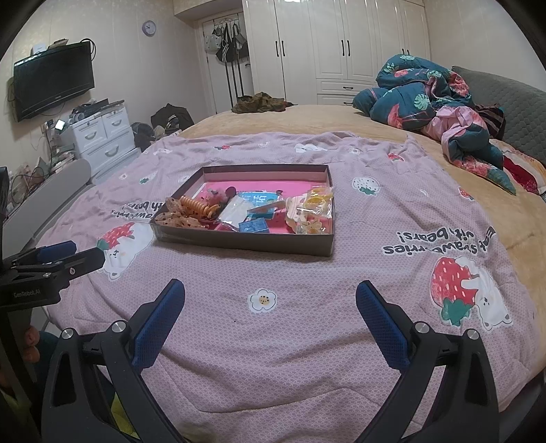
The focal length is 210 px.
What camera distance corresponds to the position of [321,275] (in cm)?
25.9

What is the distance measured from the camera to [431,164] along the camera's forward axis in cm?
48.0

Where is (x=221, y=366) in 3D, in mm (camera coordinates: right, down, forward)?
(-49, 139, 165)

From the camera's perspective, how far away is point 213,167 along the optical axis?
1.608ft

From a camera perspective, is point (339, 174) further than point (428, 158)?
No

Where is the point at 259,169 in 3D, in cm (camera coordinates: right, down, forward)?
(-3.1, -11.8, 47.5)

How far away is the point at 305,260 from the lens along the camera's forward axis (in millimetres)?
285

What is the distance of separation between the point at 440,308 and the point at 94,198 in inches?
33.52

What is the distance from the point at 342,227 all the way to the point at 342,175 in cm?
17.1

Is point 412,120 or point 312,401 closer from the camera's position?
point 312,401

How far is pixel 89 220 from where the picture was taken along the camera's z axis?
0.41 meters

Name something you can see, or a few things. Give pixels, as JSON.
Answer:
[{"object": "wall TV", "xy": [53, 83]}, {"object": "bundled floral quilt", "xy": [434, 100]}]

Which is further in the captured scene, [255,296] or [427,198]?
[427,198]

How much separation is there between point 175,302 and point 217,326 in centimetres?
13.7

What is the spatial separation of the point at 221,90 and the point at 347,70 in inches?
78.68

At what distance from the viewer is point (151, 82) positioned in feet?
5.84

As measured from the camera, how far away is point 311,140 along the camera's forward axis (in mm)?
627

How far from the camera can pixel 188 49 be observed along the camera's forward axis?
2.22 metres
